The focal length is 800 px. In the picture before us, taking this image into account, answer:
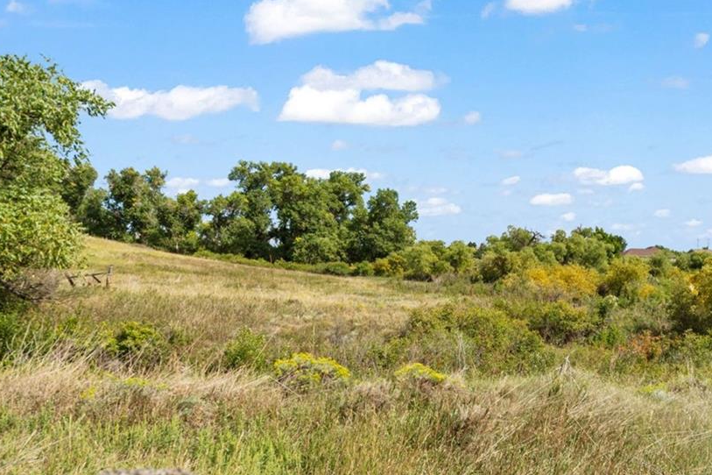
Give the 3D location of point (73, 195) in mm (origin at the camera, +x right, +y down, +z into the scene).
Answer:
(-22909, -3351, 71265)

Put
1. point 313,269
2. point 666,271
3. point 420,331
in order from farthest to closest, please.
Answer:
point 313,269
point 666,271
point 420,331

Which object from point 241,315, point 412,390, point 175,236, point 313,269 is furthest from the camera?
point 175,236

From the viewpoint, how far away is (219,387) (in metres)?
8.69

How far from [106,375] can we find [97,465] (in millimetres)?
3985

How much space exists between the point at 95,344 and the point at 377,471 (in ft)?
35.1

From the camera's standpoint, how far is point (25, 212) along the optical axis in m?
19.4

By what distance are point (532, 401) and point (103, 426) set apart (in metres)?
3.62

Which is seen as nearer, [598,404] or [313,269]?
[598,404]

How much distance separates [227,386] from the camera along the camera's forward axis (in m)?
8.73

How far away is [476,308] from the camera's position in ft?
68.0

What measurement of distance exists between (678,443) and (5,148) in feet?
60.8

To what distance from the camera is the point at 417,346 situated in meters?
16.2

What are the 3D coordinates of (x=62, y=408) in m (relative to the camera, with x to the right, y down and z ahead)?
(-2.53, 1.52, 7.56)

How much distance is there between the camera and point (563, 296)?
110 feet

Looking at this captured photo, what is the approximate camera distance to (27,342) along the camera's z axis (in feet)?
51.4

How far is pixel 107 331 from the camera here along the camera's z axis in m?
17.0

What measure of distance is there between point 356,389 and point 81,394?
251 centimetres

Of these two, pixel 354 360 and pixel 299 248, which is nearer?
pixel 354 360

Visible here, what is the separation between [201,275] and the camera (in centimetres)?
4380

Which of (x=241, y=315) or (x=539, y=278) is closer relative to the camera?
(x=241, y=315)

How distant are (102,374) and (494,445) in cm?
546

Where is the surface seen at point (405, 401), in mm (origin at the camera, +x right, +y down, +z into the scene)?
(466, 1535, 7450)
